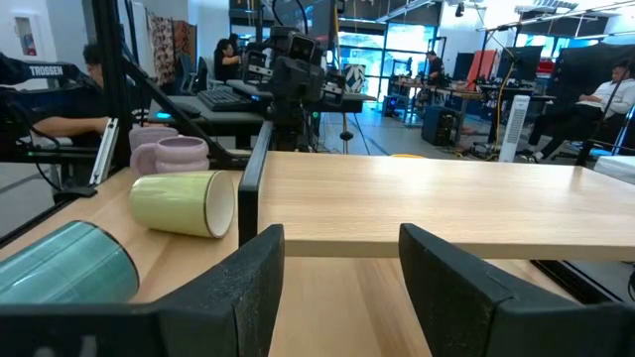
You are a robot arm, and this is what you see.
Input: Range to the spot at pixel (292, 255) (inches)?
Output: Close to 7.9 in.
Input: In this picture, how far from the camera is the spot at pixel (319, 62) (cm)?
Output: About 62.0 cm from the camera.
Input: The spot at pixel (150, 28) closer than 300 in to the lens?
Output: yes
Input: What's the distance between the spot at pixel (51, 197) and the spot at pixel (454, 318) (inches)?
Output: 32.8 in or so.
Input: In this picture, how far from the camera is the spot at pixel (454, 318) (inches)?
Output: Its depth is about 2.9 in.
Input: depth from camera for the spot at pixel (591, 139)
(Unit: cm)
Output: I'd estimate 277.4 cm.
